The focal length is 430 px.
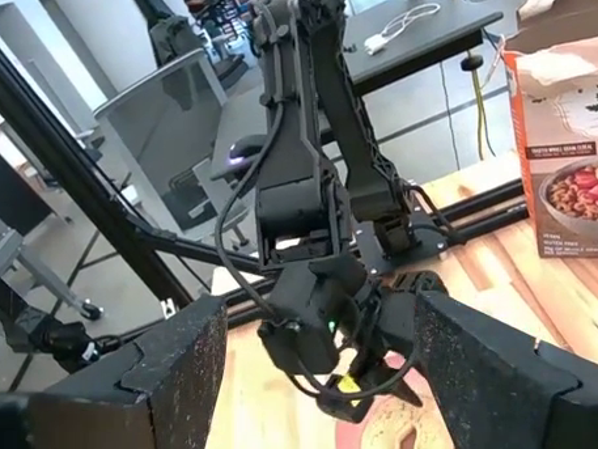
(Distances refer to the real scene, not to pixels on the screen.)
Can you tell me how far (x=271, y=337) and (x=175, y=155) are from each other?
4.544 feet

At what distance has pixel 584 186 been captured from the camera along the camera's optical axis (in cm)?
48.6

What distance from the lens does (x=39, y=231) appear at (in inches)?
98.98

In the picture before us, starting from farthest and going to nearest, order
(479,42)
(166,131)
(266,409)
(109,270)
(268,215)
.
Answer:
(109,270) > (166,131) > (479,42) > (266,409) > (268,215)

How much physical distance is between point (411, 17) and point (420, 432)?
3.432 feet

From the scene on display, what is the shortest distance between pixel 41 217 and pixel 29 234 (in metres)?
0.166

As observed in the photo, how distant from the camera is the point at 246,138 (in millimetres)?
1133

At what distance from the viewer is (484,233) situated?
2.159 ft

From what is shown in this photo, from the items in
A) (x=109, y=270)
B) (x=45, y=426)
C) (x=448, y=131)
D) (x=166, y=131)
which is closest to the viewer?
(x=45, y=426)

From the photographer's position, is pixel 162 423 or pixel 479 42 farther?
pixel 479 42

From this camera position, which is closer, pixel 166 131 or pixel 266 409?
pixel 266 409

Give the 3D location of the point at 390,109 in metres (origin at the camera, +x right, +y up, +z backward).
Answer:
(0.660, 0.831, -3.086)

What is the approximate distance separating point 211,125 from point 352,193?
1.166m

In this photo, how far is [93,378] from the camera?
0.060 m

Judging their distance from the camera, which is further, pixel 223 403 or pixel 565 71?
pixel 223 403

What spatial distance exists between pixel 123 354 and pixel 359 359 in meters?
0.363

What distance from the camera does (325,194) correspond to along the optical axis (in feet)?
1.175

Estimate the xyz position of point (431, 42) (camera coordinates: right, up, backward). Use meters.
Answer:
(0.299, 0.412, -0.968)

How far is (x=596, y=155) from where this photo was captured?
1.496 ft

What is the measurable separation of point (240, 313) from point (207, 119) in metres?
1.085

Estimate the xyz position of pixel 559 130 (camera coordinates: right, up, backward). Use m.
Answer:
(0.277, 0.100, -0.457)

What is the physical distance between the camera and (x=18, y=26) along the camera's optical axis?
13.541ft

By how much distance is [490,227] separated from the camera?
655 millimetres
